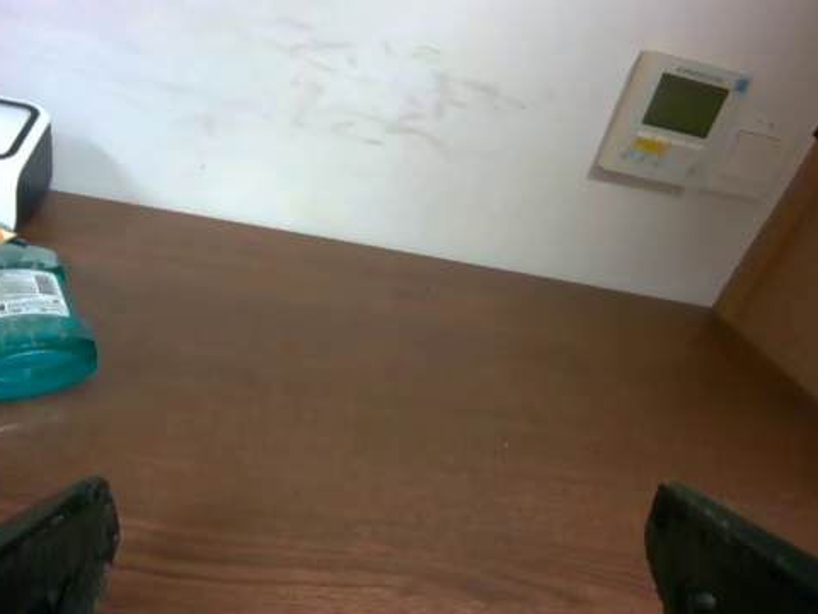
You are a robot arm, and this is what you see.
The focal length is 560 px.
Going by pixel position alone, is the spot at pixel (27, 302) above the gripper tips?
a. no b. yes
b

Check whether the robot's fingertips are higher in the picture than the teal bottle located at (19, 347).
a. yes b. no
b

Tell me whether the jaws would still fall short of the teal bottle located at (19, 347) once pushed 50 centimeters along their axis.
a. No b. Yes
a

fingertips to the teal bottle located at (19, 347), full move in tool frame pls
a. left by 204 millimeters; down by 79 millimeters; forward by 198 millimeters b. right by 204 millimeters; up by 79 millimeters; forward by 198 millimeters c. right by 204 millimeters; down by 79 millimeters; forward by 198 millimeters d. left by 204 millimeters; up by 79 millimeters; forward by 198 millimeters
a

